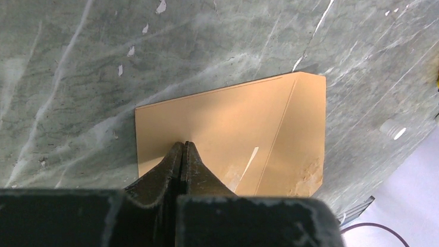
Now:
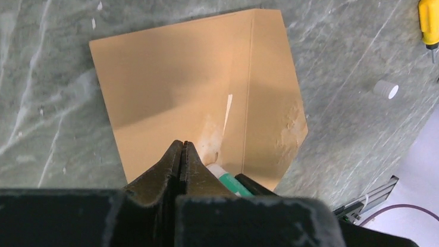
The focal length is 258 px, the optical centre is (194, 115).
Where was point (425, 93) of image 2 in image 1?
[421, 128]
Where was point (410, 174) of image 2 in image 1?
[385, 196]
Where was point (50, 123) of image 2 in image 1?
[51, 174]
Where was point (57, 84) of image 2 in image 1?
[67, 135]
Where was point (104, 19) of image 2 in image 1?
[134, 66]
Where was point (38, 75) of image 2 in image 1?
[45, 126]
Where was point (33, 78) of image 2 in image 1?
[38, 130]
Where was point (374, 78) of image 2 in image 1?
[384, 118]
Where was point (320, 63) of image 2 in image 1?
[342, 106]
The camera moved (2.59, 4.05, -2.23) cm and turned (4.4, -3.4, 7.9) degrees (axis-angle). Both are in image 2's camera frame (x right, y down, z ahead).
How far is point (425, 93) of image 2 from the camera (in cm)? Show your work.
In image 1: (421, 128)
Lens distortion: small
Corrected for the turn = (421, 128) rotated by (-4.4, 3.4, -7.9) degrees = (451, 115)
Shift in x = 451 - 425 = 26 px
Pixels from centre = 451 - 194 = 257 px
Depth = (focal length × move right - pixels from centre × move ahead) / shift = (258 × 2.59 - 257 × (-2.23)) / 26 = (668.22 - (-573.11)) / 26 = 1241.33 / 26 = 47.7 cm
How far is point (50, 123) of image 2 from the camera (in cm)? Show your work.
In image 1: (51, 174)
Lens distortion: small
Corrected for the turn = (51, 174) rotated by (-4.4, 3.4, -7.9) degrees = (78, 211)
Shift in y = 211 - 123 = 88 px
Pixels from centre = 211 - 115 = 96 px
Depth = (focal length × move down - pixels from centre × move ahead) / shift = (258 × 4.05 - 96 × (-2.23)) / 88 = (1044.9 - (-214.08)) / 88 = 1258.98 / 88 = 14.3 cm
